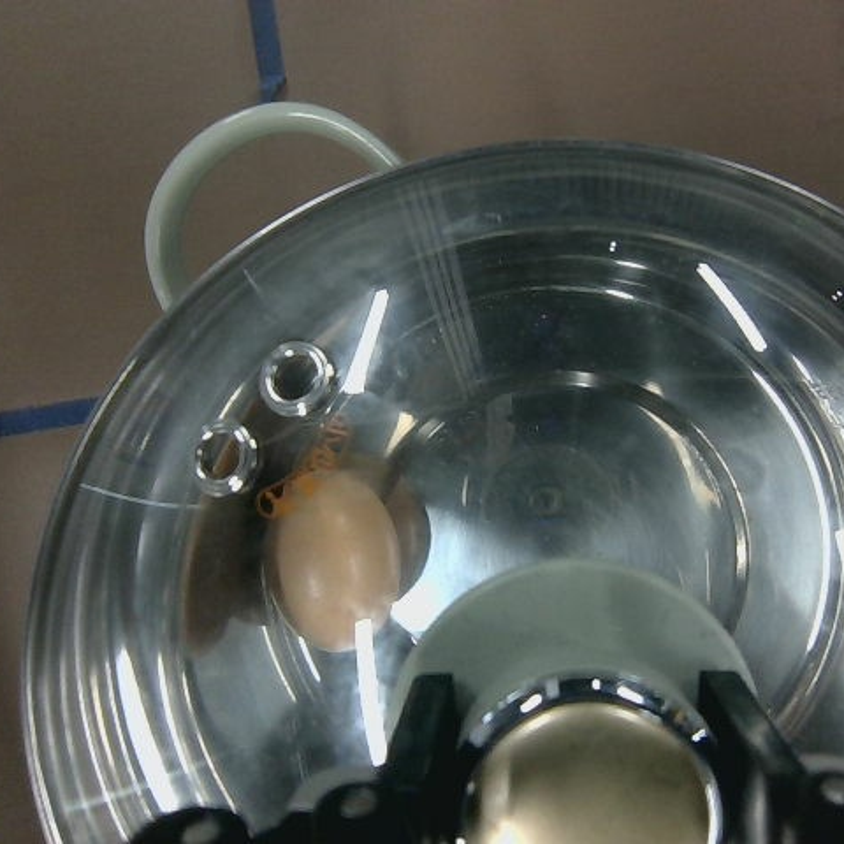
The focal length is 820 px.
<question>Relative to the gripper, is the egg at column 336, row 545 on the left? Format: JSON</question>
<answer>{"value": true}</answer>
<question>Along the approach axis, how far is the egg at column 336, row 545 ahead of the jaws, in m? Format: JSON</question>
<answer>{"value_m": 0.093}</answer>
